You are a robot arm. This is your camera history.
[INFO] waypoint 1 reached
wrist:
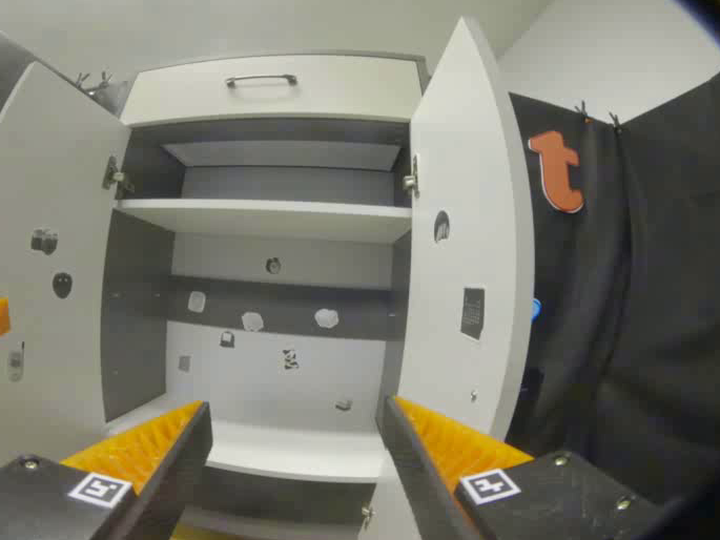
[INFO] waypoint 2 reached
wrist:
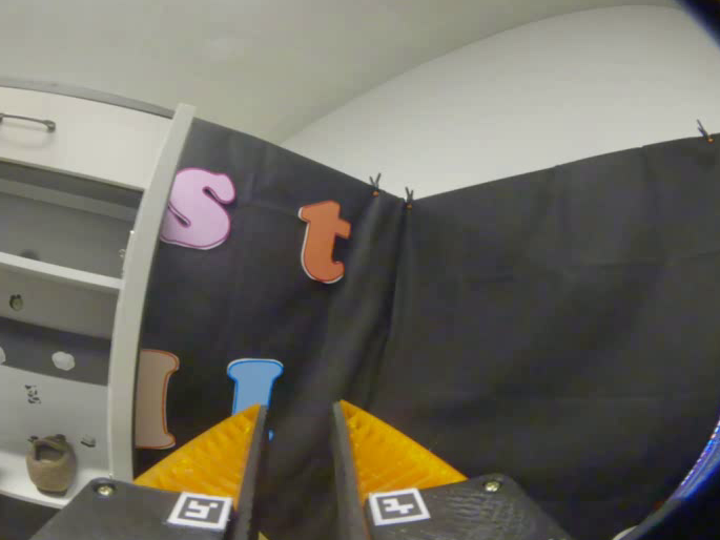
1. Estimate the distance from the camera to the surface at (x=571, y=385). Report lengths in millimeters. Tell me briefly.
It's about 672 millimeters away.
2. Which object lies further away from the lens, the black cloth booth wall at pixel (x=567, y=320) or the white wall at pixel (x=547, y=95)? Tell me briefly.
I think the white wall.
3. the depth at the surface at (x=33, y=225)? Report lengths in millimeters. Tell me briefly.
About 457 millimeters.
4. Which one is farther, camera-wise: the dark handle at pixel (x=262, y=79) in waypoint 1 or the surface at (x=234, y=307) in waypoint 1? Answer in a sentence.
The surface at (x=234, y=307) in waypoint 1 is the more distant one.
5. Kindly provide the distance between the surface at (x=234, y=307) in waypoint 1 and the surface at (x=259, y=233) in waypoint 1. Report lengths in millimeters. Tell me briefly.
They're about 200 millimeters apart.
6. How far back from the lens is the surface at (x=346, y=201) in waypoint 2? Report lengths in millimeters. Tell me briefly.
1087 millimeters or so.
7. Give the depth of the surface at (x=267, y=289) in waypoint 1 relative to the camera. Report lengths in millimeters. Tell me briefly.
725 millimeters.
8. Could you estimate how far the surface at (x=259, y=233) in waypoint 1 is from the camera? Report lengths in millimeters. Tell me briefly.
Around 677 millimeters.
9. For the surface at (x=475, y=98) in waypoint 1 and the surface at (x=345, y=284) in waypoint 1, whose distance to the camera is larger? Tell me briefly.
the surface at (x=345, y=284) in waypoint 1
